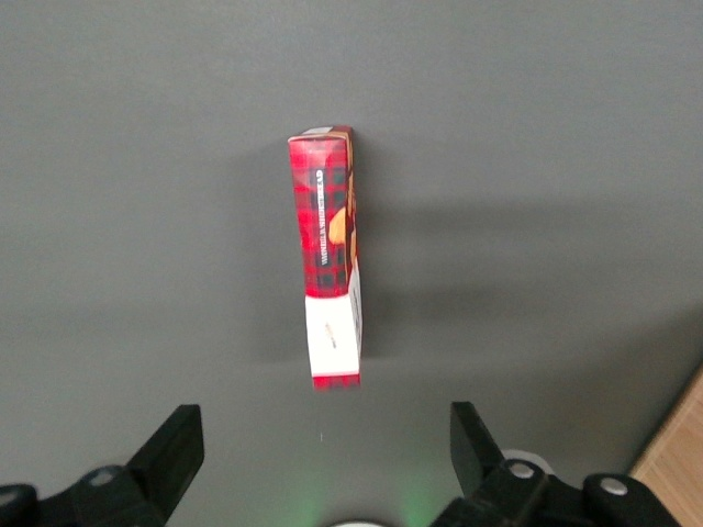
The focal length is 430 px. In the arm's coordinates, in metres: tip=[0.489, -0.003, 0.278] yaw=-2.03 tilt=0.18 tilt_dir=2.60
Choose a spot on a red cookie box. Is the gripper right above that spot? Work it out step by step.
Red cookie box: at (331, 253)
Where the gripper would land: (339, 263)
Gap right in the picture ≈ -0.007 m
Gap up in the picture ≈ 0.009 m
Picture right, in the arm's axes = (cos(yaw), sin(yaw)) = (cos(-2.03), sin(-2.03)) = (-0.443, -0.896)
Picture up, in the arm's axes = (-sin(yaw), cos(yaw)) = (0.896, -0.443)
Move = gap right × picture right + gap up × picture up = -0.007 × (-0.443, -0.896) + 0.009 × (0.896, -0.443) = (0.011, 0.002) m
New position = tip + move = (0.489, -0.003) + (0.011, 0.002) = (0.500, -0.001) m
Distance to move = √(0.011² + 0.002²) = 0.011 m
Lined up (within 0.02 m)? 0.011 < 0.02, so yes
